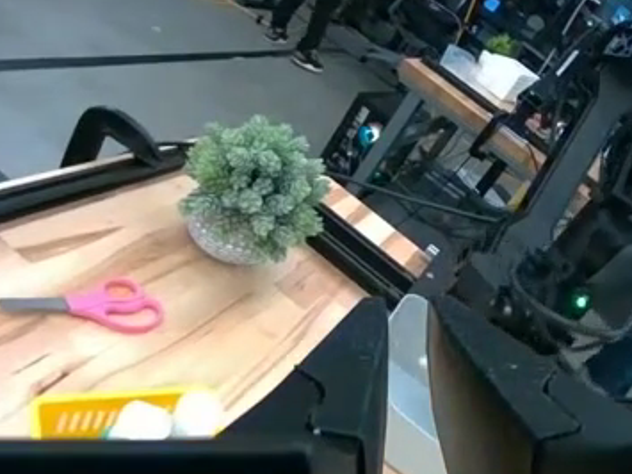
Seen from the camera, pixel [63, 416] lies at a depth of 34.4cm.
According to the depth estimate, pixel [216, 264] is 59.6cm from the camera.
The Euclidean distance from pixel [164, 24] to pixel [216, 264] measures 329.9cm.
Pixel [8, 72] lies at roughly 231.2cm from the camera.
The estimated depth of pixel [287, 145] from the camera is 55.5cm.
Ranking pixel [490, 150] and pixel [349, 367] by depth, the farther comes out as pixel [490, 150].
